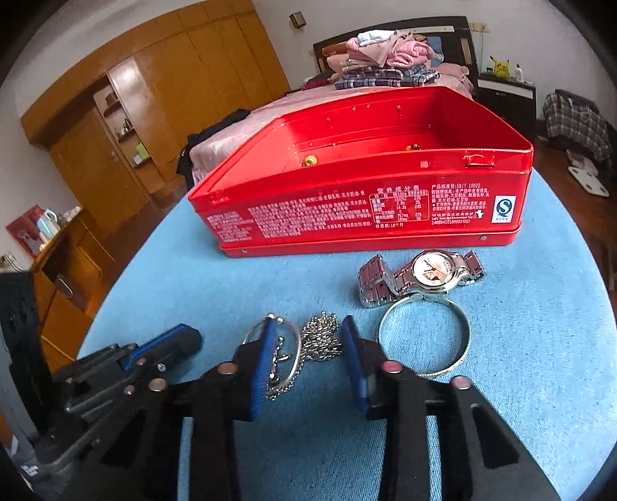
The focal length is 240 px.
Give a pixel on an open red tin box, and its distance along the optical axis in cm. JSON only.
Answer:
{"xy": [347, 216], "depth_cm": 14.0}

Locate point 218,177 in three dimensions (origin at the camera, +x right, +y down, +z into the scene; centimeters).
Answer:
(-8.5, -8.0, 20.1)

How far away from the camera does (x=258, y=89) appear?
273.1 cm

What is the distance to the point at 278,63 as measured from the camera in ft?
8.744

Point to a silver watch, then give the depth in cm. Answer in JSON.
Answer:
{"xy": [423, 274], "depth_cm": 11.8}

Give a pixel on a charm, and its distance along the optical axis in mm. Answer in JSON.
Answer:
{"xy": [294, 358], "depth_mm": 119}

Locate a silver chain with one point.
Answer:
(322, 339)

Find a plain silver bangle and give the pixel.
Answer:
[423,335]

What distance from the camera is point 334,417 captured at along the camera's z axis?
0.095m

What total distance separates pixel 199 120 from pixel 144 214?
57.56 inches

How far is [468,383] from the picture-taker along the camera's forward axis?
6.1cm

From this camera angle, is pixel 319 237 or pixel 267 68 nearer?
pixel 319 237

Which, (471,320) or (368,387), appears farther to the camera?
(471,320)

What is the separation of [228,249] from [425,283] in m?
0.157

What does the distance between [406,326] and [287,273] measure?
0.091 meters

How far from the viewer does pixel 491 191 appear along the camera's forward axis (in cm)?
9.7

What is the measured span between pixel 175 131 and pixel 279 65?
1894 mm

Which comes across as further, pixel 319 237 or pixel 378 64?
pixel 378 64

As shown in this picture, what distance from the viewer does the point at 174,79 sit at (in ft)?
6.408

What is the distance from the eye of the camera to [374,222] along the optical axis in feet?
0.454

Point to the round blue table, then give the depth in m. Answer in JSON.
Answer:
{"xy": [193, 278], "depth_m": 0.211}

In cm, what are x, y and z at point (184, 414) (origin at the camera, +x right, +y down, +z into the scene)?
(-4.3, 5.2, 6.1)

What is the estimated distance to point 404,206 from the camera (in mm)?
124
